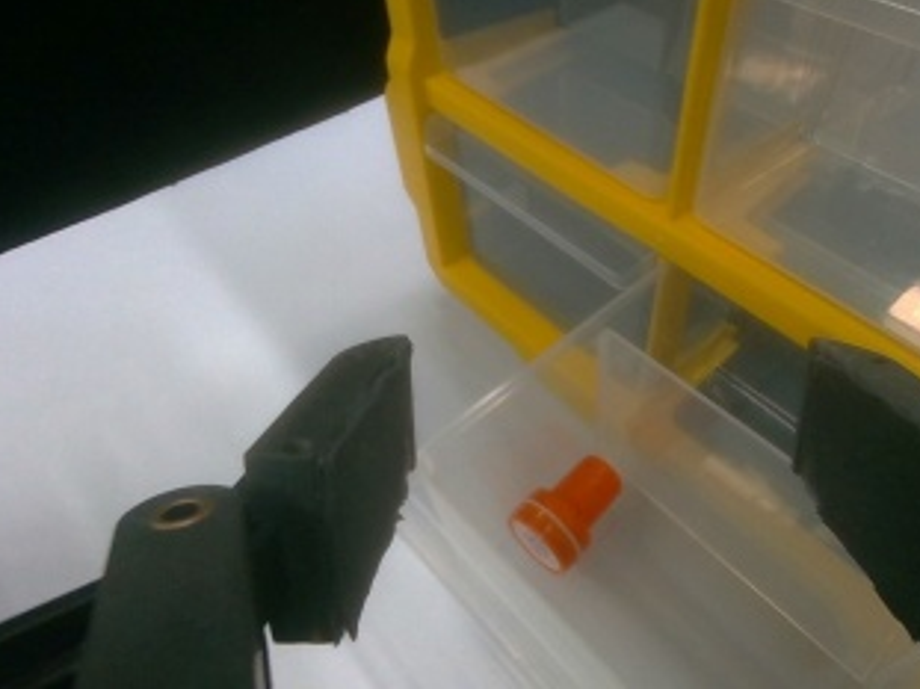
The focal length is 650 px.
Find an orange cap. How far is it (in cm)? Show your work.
Pixel: (563, 513)
Edges: (533, 553), (602, 461)
Span in pixels = √((602 - 533)² + (553 - 461)²) = 115 px
True span ≈ 3.8 cm
Depth = focal length · true span / span in pixels = 650 · 3.8 / 115 = 21.5 cm
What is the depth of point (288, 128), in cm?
45.0
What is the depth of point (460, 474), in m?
0.177
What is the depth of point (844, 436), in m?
0.088
